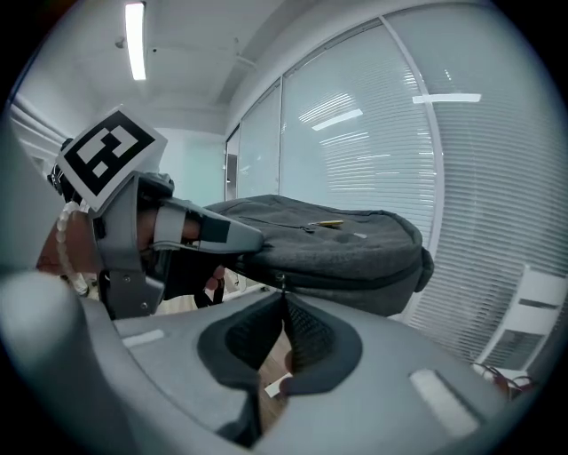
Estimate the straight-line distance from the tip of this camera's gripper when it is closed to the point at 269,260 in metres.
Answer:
0.027

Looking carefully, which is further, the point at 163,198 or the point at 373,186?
the point at 373,186

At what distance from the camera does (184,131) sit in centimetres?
200.9

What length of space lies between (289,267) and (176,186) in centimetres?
304.9

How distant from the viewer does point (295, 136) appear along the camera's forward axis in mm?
994

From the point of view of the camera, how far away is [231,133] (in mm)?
2266

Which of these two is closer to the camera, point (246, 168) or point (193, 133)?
point (246, 168)

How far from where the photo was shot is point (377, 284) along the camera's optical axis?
111mm

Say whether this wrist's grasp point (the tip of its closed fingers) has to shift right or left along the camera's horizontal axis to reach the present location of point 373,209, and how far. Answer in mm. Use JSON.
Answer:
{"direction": "right", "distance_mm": 460}

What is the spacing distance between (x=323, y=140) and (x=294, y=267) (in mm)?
953

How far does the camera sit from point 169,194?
0.084 metres

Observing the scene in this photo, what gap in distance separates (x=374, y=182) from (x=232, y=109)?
10.565 feet

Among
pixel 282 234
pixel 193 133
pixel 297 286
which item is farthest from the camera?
pixel 193 133

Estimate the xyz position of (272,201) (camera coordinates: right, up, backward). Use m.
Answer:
(-0.045, 0.083, -0.435)

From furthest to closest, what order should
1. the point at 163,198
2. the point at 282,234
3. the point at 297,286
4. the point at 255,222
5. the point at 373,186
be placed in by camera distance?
the point at 373,186
the point at 255,222
the point at 282,234
the point at 297,286
the point at 163,198

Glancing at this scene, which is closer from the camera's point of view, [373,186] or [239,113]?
[373,186]

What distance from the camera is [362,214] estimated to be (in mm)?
327

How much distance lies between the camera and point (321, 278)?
0.337 feet

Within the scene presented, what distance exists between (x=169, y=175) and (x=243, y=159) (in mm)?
1621

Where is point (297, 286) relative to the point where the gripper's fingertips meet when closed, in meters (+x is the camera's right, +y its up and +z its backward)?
(0.019, -0.005, -0.016)

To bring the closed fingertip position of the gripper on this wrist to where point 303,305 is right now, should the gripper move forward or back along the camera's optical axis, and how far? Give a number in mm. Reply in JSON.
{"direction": "back", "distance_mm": 22}

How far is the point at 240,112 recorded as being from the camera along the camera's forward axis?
72.44 inches

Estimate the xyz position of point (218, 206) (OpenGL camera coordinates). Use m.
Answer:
(-0.158, 0.047, -0.295)

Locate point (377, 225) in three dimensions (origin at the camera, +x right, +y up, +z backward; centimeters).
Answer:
(18.9, 0.2, -24.4)

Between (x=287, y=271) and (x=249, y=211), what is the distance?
8.34 inches

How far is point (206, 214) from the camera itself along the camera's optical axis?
97 mm

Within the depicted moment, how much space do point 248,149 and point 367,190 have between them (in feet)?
5.446
